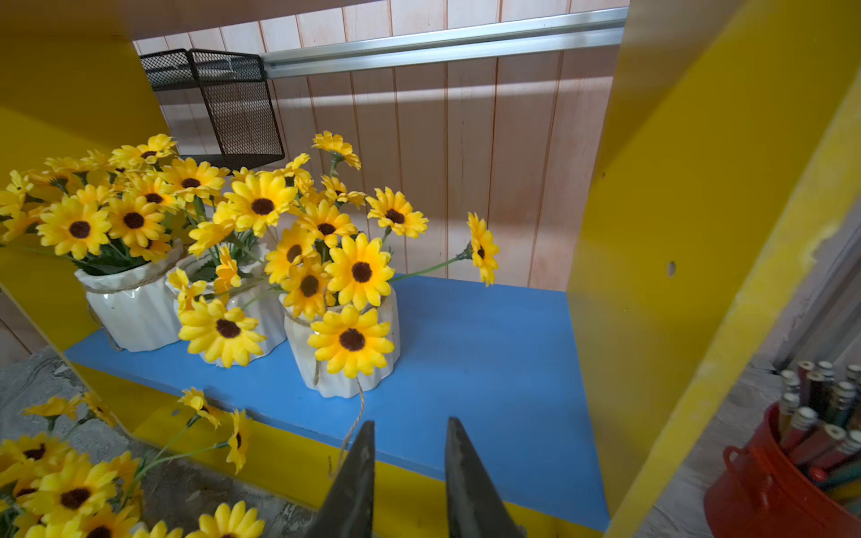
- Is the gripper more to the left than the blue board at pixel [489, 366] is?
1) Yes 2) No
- 1
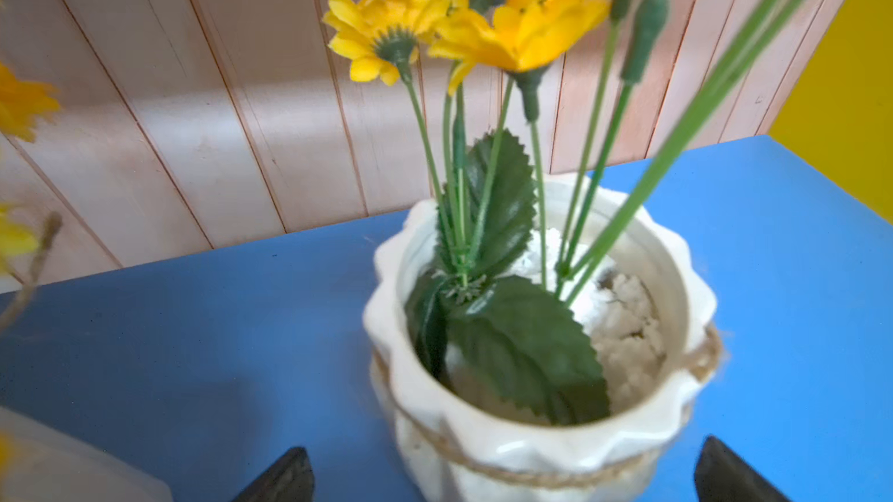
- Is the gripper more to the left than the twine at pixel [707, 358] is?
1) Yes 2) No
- 1
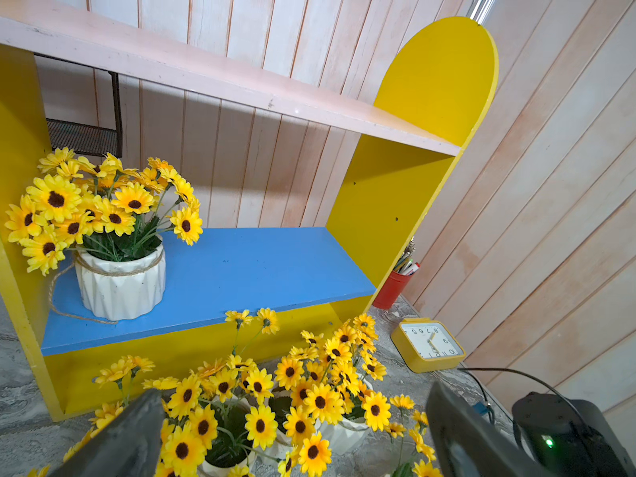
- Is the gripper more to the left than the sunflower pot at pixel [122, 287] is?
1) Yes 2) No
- 2
